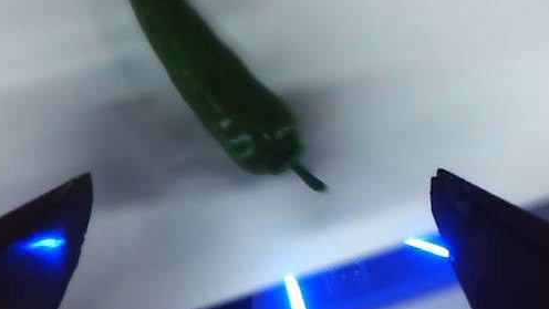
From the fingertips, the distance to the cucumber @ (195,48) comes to 85 millimetres.
